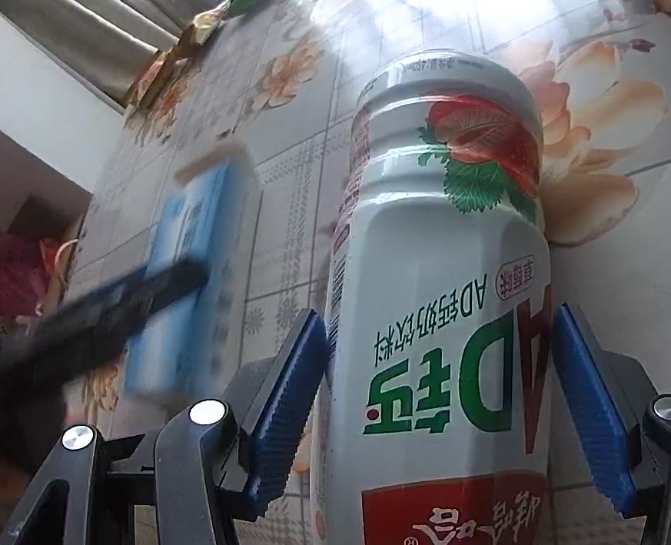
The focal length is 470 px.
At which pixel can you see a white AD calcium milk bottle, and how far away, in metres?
(440,314), 0.097 metres

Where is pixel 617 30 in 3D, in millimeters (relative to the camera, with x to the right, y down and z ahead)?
(114, -99, 149)

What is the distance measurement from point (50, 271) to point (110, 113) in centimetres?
48.0

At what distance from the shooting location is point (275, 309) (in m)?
0.226

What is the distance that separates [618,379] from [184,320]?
0.185 m

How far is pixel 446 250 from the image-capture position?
0.100 metres

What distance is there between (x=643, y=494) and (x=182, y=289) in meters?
0.196

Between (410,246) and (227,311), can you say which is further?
(227,311)

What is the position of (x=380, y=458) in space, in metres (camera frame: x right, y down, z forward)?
(0.008, 0.039, 0.093)

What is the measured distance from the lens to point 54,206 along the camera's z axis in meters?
1.112

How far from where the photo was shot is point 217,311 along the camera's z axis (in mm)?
259

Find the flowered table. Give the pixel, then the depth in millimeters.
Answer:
(662, 237), 117 millimeters

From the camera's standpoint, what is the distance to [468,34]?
210 millimetres

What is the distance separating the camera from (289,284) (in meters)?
0.225

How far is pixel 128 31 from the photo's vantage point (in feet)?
4.060

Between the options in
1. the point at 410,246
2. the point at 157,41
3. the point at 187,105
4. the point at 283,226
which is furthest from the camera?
the point at 157,41

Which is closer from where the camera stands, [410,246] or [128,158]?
[410,246]

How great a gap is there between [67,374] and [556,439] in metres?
0.173

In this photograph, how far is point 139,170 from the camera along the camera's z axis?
46.4 cm
